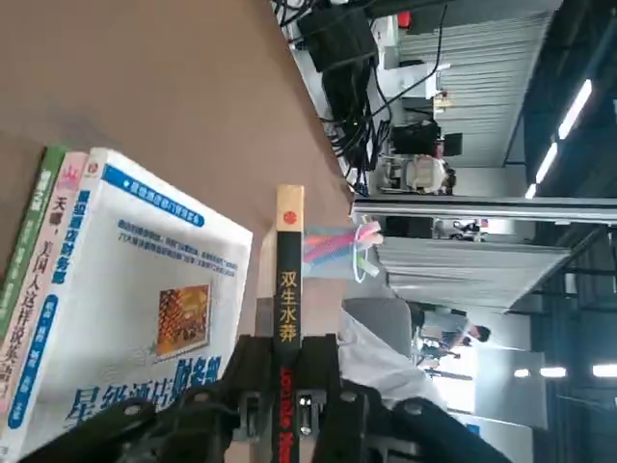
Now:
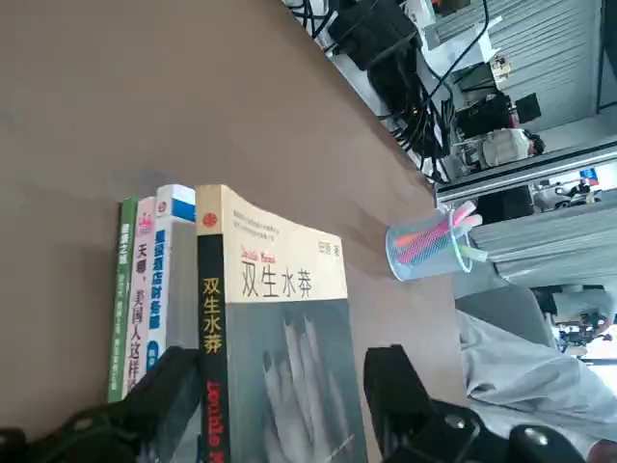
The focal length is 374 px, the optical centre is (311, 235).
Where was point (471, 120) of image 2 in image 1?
[404, 138]
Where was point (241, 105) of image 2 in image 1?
[193, 76]
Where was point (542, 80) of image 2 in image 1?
[470, 123]
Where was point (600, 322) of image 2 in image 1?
[455, 342]
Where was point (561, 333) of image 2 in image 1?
[424, 345]
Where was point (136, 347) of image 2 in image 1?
[32, 297]
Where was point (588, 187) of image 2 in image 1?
[479, 227]
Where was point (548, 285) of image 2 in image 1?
[425, 302]
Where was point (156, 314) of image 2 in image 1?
[62, 271]
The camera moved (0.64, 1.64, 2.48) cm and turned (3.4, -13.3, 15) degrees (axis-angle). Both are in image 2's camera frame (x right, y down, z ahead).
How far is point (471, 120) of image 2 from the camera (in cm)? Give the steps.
Same point in image 1: (404, 138)
Lens distortion: small
Without the rotation = (404, 138) rotated by (-3.4, 13.3, -15) degrees = (472, 121)
Disparity in x = 472 - 471 = 1 px, too small to triangulate
Depth by eye ≈ 575.4 cm
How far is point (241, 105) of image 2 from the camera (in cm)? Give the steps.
Same point in image 1: (193, 76)
Lens distortion: small
Without the rotation = (193, 76) rotated by (-3.4, 13.3, -15) degrees = (253, 131)
Disparity in y = 131 - 105 = 26 px
Pixels from centre = 131 - 235 = -104 px
Depth = (focal length * move down - pixels from centre * move ahead) / disparity = (374 * 1.64 - (-104) * 2.48) / 26 = (613.36 - (-257.92)) / 26 = 871.28 / 26 = 33.5 cm
